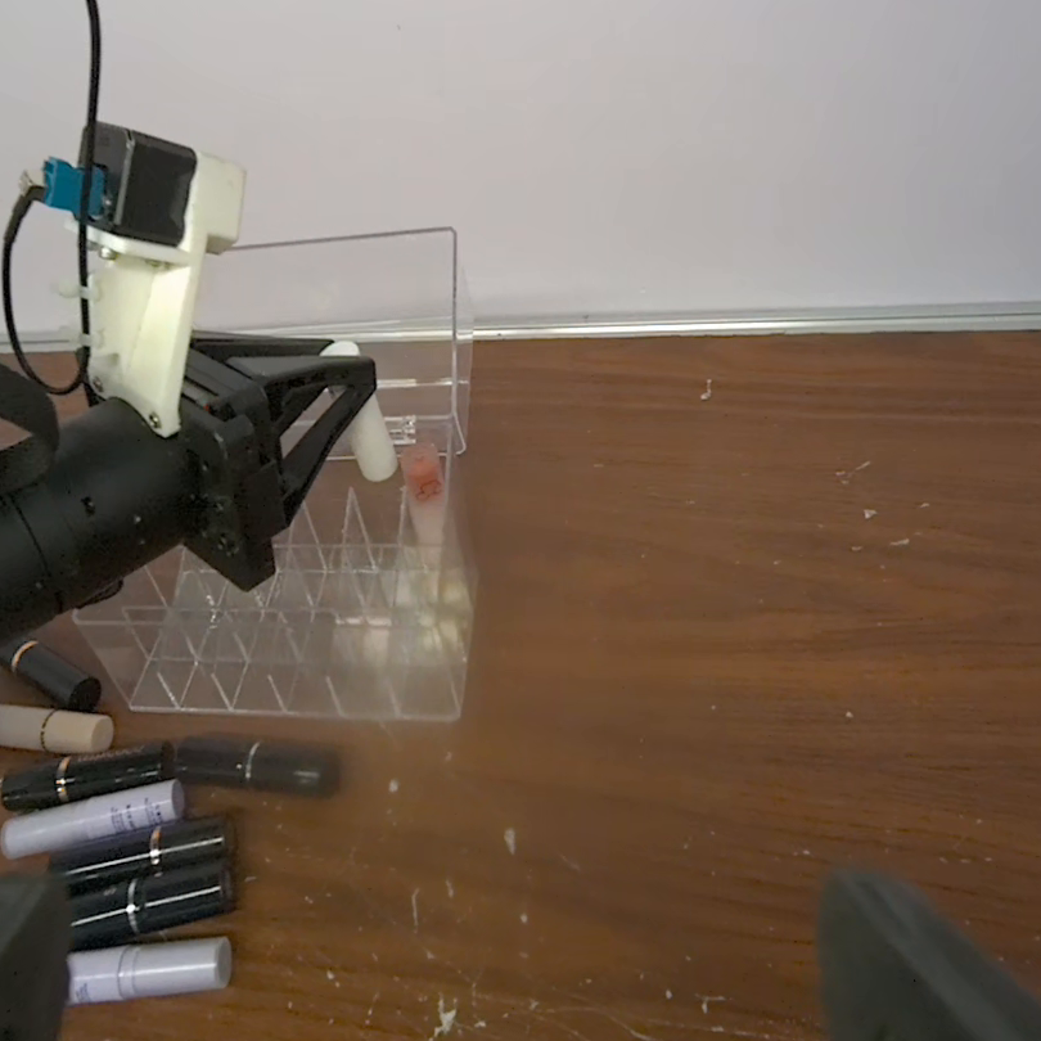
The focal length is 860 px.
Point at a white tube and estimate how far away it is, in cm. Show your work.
Location: (135, 810)
Edge pixels: (1, 842), (184, 798)
Apparent span = √((184 - 1)² + (842 - 798)²) = 188 px
Actual span ≈ 9.0 cm
Distance = focal length × actual span / apparent span = 860 × 9.0 / 188 = 41.2 cm
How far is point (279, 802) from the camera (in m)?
0.407
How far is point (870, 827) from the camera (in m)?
0.358
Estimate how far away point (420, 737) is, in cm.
42.0
